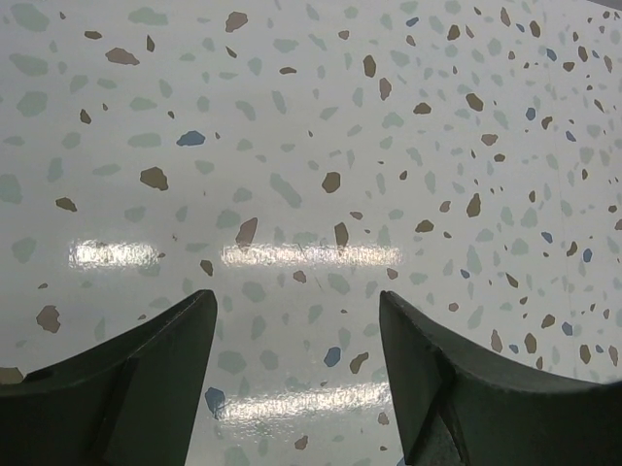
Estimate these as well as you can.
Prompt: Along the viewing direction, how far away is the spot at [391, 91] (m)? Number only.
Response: 0.33

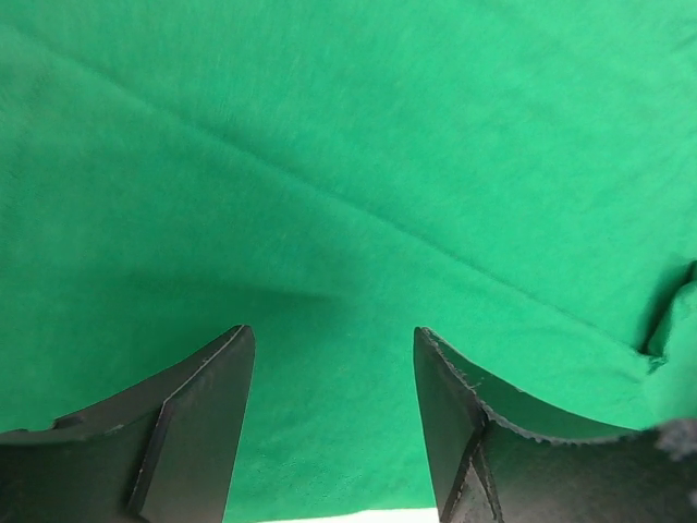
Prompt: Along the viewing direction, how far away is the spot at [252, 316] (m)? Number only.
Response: 0.16

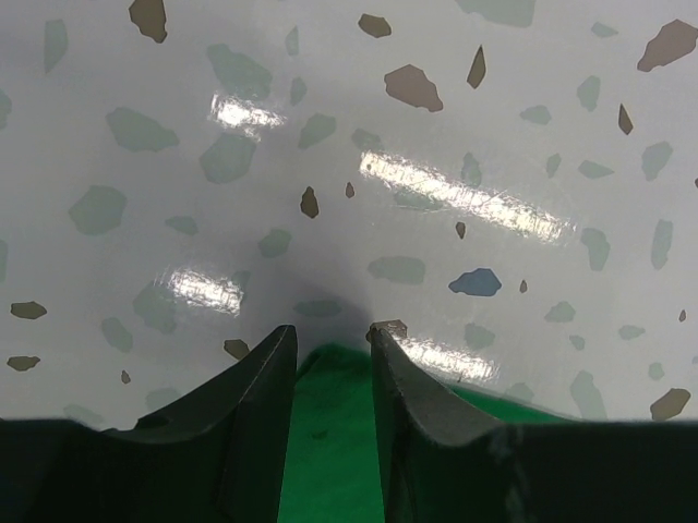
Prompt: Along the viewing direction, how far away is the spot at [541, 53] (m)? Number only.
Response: 0.14

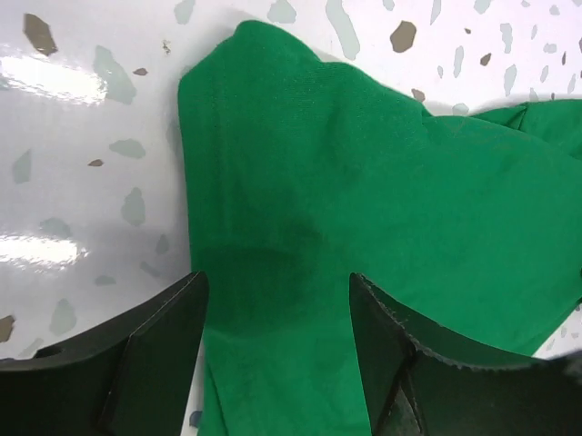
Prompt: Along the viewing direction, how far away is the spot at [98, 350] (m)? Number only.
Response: 0.07

